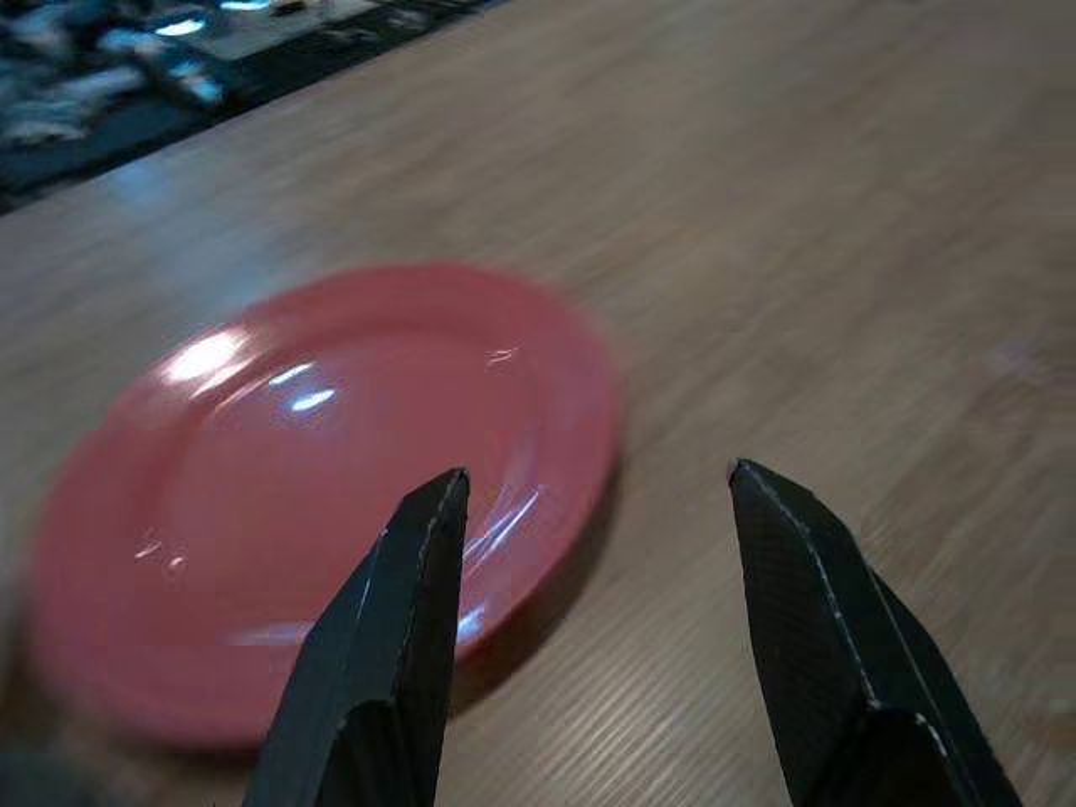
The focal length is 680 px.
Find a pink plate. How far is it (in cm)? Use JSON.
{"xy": [318, 469], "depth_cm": 28.2}
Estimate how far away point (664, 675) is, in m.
0.203
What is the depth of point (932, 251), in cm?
31.2
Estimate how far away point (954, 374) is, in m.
0.259
